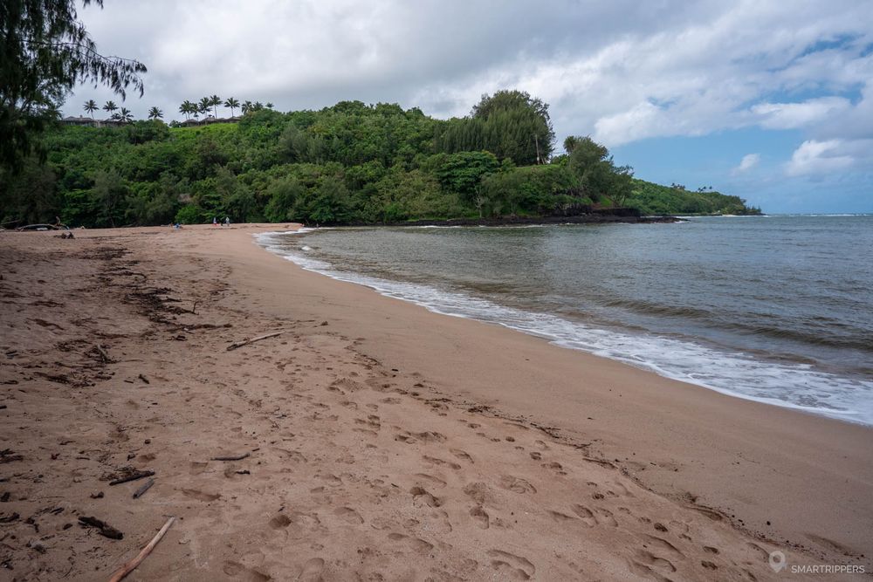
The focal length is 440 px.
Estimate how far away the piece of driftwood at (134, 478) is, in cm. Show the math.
Endpoints: (109, 482), (153, 471)
Real size ≈ 29.1 cm
Size in the image = √((153 − 109)² + (482 − 471)²) = 45 px
Depth = focal length × real size / size in the image = 440 × 29.1 / 45 = 284.5 cm
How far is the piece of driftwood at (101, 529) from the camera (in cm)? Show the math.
Endpoints: (79, 516), (122, 538)
Real size ≈ 25.2 cm
Size in the image = √((122 − 79)² + (538 − 516)²) = 48 px
Depth = focal length × real size / size in the image = 440 × 25.2 / 48 = 231.0 cm
